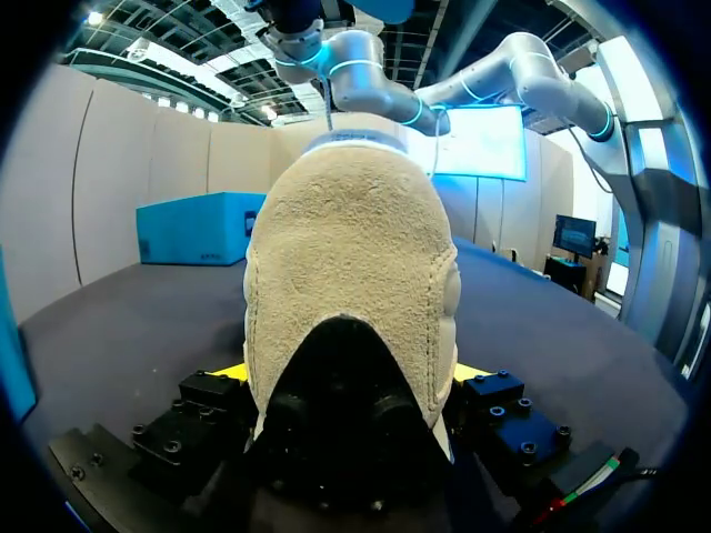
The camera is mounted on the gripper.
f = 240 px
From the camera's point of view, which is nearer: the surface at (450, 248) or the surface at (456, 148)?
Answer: surface at (450, 248)
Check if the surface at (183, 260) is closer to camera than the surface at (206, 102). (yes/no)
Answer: yes
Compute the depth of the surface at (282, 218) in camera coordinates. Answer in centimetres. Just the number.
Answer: 8.0
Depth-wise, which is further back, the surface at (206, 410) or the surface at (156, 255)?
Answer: surface at (156, 255)
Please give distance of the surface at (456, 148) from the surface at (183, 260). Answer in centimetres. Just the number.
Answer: 195.9
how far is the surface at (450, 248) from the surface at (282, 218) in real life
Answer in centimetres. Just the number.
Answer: 6.3
